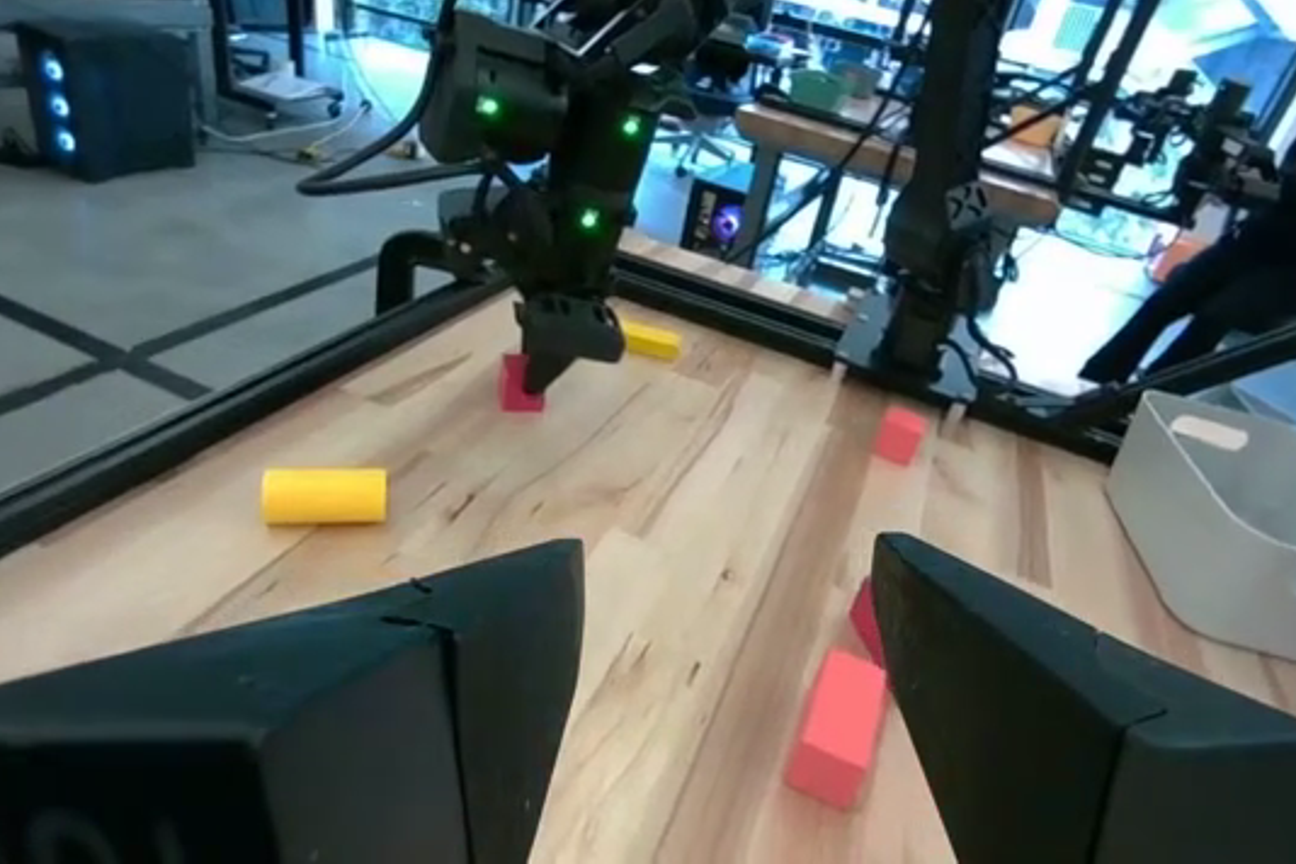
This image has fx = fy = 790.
The real-world width of the orange block seen at 838,729 is close to 32 millimetres.
Judging from the image, the orange block seen at 838,729 is about 67 millimetres long.
From the lens, the yellow block seen at 304,496 is about 412 millimetres away.
